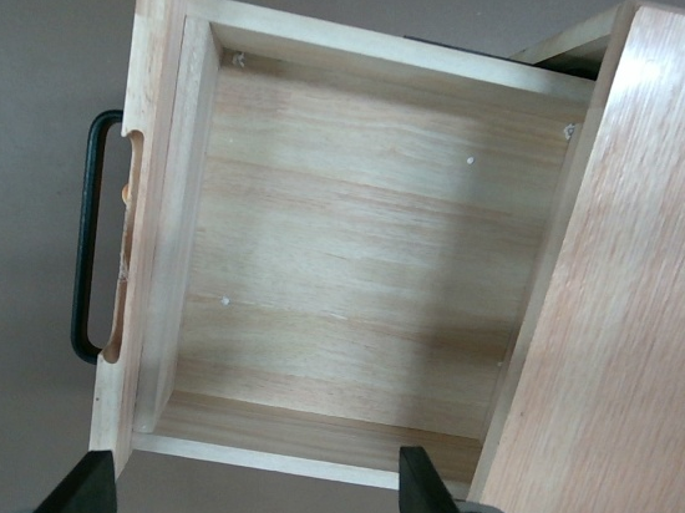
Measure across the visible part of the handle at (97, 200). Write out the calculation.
Physical size ≈ 16.5 cm
Edges: (82, 360), (106, 111)
Size in the image = √((106 − 82)² + (360 − 111)²) = 250 px
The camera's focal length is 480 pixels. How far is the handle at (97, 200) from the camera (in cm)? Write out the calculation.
Depth = focal length × physical size / size in the image = 480 × 16.5 / 250 = 31.7 cm
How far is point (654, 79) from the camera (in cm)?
23.0
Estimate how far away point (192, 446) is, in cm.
32.8
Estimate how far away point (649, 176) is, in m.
0.24
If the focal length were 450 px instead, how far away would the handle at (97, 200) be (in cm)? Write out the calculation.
Depth = focal length × physical size / size in the image = 450 × 16.5 / 250 = 29.7 cm
